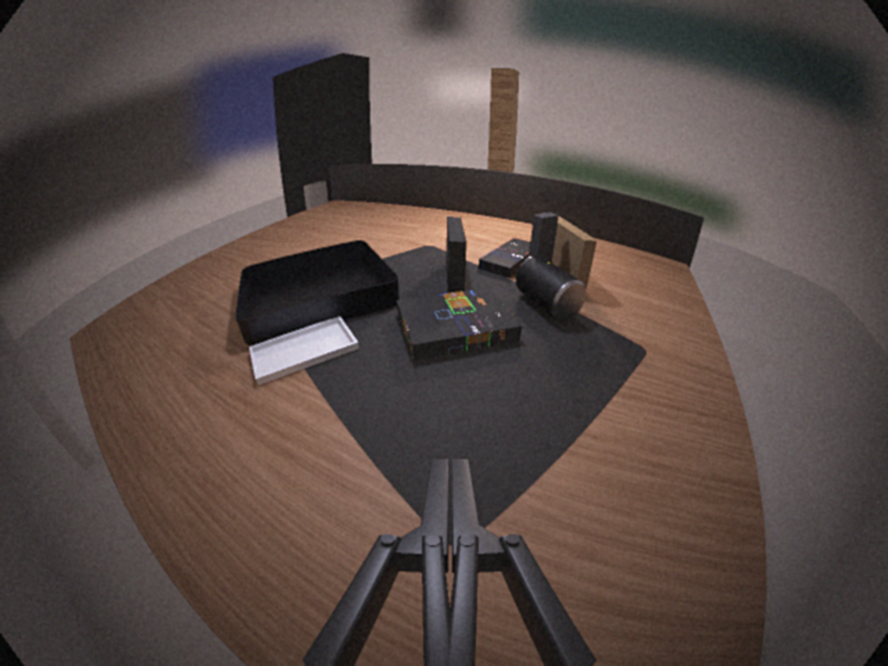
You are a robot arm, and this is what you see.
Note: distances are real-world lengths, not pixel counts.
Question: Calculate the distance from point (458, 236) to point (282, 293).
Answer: 35 cm

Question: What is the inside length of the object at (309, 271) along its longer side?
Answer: 27 cm

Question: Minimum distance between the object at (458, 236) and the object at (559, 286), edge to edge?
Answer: 9 cm

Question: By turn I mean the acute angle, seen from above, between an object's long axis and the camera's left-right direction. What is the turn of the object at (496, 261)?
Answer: 55 deg

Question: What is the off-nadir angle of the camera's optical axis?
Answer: 55 deg

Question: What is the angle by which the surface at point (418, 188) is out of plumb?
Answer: 0 deg

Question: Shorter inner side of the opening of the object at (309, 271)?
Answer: 23 cm

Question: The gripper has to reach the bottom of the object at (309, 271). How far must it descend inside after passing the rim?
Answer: 5 cm

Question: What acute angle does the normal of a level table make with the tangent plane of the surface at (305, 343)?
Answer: 90 deg

